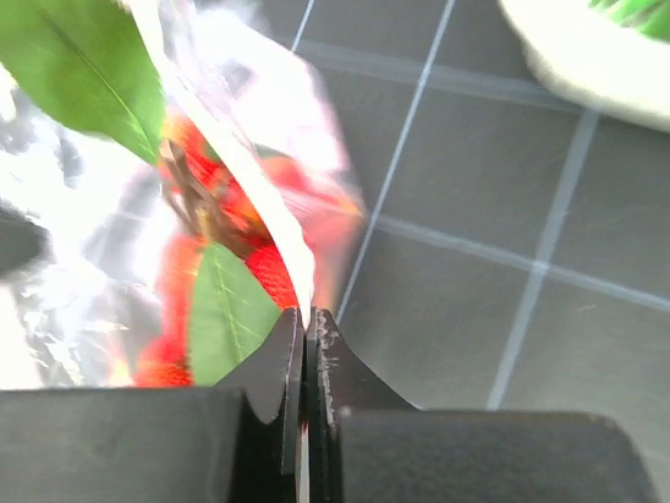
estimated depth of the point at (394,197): 329 mm
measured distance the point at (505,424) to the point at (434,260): 287 mm
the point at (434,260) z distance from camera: 315 mm
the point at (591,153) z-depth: 302 mm
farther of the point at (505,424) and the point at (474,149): the point at (474,149)
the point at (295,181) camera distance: 341 mm
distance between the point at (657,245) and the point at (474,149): 120 mm
